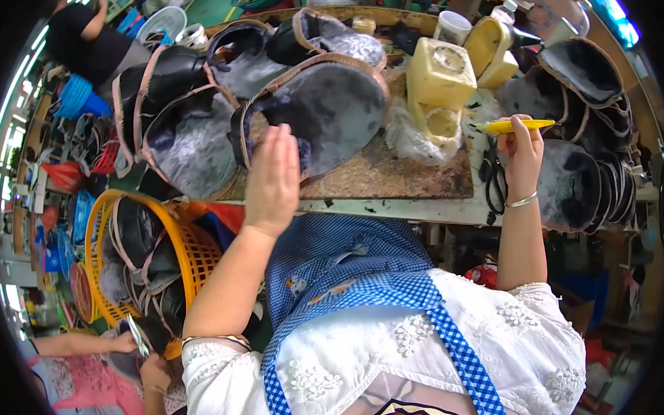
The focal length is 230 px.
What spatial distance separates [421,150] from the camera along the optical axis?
0.365m

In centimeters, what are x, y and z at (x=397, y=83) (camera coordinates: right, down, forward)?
(14.4, -27.4, 43.2)

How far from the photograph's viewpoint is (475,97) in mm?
455

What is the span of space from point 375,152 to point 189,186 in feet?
1.260

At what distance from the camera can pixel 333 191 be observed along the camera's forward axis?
0.403m

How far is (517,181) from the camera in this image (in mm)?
233

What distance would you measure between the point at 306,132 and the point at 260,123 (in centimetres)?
12.8

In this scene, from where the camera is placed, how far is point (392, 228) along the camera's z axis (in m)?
0.545

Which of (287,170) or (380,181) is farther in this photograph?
(380,181)

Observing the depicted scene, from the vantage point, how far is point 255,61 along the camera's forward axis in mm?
453

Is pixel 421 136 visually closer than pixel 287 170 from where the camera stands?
No

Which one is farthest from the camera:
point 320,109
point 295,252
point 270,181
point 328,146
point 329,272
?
point 295,252

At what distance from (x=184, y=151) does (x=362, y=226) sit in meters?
0.461

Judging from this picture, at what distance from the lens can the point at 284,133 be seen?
0.271 meters

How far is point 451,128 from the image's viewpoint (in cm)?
37.1

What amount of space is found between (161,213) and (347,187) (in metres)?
0.455

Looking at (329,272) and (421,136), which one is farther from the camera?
(329,272)

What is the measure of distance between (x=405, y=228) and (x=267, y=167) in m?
0.411

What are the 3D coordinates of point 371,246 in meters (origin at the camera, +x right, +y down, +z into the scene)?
(0.094, 0.093, 0.528)

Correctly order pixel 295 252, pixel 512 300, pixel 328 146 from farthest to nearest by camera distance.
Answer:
pixel 295 252 > pixel 328 146 > pixel 512 300

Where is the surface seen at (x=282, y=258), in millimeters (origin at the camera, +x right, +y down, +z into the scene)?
(-127, 132, 561)

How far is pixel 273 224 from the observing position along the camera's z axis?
1.004 feet

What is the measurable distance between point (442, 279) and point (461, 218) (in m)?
0.227
